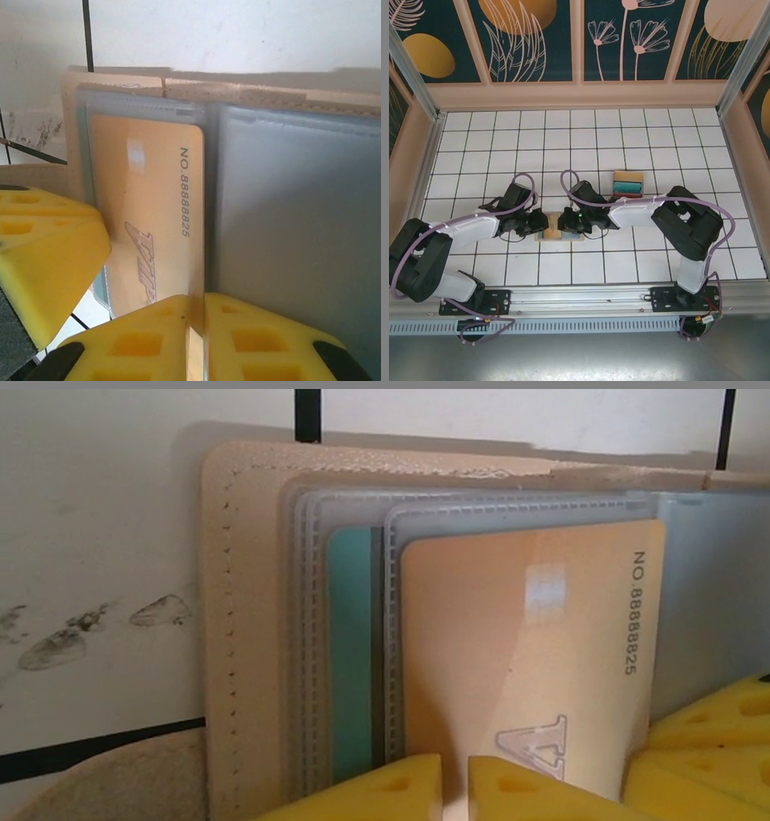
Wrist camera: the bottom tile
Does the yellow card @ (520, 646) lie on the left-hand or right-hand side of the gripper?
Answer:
right
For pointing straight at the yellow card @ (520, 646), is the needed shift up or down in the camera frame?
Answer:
up
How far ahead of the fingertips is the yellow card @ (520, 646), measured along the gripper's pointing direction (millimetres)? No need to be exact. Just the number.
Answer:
14
